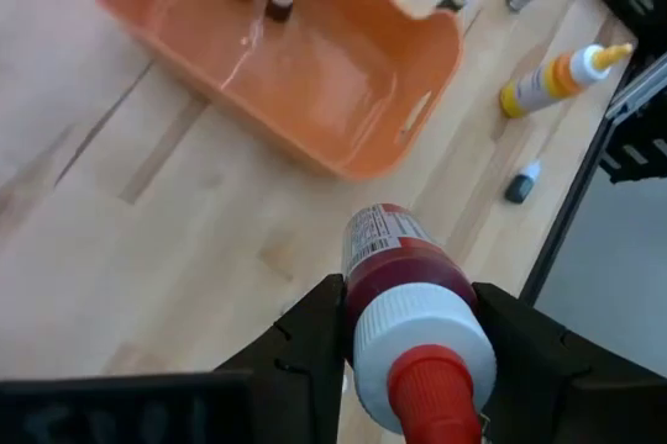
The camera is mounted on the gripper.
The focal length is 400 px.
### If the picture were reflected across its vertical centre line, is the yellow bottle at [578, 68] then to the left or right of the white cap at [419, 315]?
left

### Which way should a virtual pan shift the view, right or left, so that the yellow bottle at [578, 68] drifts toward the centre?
right

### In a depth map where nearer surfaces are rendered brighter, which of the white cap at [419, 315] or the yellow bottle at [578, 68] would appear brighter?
the white cap

